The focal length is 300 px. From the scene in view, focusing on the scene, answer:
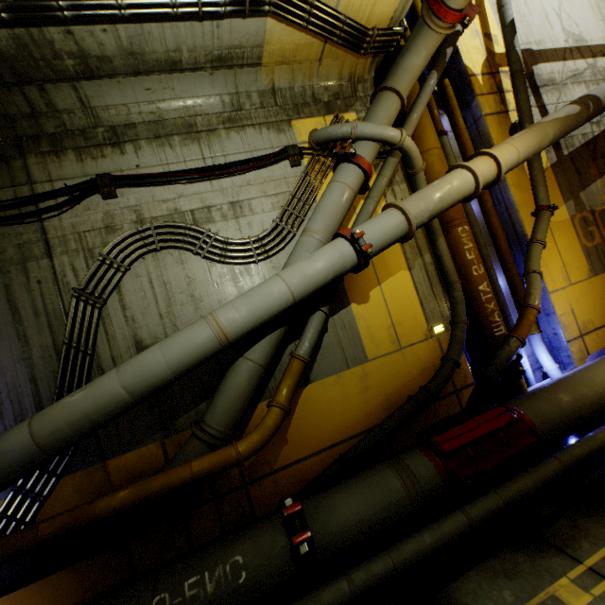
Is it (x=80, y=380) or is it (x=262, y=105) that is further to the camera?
(x=262, y=105)

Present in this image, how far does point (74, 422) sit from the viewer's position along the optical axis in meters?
3.07

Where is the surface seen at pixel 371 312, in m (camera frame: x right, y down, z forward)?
(1.20, 0.17, 5.31)

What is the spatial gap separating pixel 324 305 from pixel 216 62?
4.11 metres

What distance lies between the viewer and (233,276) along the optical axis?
484cm

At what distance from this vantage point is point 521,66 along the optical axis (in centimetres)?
629

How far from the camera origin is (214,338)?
11.5 ft

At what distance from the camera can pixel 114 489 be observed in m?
4.10

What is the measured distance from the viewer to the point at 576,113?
539cm

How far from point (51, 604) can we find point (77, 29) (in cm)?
711

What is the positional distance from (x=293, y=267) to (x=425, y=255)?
3.07 metres

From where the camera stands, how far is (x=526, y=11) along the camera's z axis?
727cm

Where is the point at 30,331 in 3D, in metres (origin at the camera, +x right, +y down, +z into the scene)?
(-3.70, 0.39, 4.12)

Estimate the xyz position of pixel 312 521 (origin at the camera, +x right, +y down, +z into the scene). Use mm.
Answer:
(116, 2556, 3533)

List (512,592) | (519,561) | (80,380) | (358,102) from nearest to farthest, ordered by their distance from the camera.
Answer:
1. (512,592)
2. (519,561)
3. (80,380)
4. (358,102)

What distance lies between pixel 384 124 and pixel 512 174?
349 cm

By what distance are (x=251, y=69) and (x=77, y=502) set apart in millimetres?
6880

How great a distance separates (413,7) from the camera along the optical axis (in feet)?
21.6

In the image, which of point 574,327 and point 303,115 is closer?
point 303,115

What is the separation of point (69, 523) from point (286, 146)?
5825 mm

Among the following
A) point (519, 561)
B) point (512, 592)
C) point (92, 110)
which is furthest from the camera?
point (92, 110)

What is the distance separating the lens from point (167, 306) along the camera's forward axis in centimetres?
456

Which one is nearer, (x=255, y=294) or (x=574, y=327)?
(x=255, y=294)
